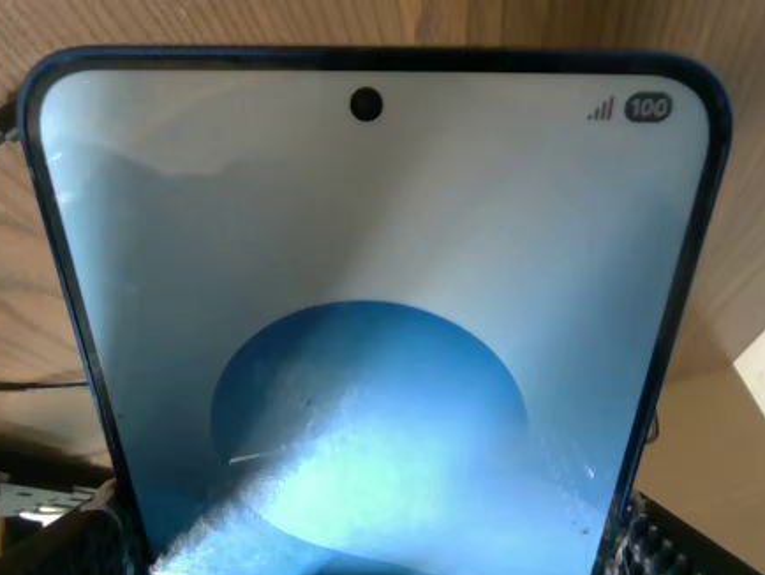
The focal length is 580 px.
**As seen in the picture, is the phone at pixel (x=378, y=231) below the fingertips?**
no

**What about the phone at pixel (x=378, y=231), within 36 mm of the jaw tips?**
no

